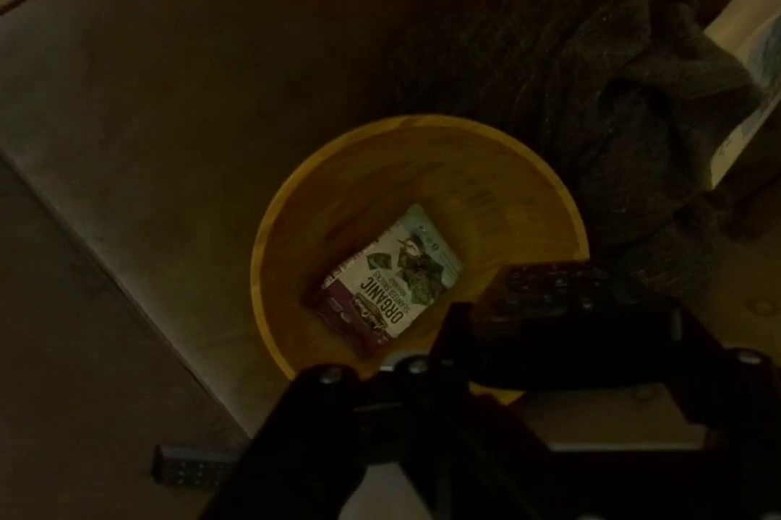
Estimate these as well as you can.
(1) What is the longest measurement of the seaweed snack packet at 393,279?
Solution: 136 mm or so.
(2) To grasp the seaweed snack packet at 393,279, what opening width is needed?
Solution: Best guess: 86 mm.
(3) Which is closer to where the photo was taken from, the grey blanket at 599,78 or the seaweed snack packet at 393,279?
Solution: The grey blanket is the nearer one.
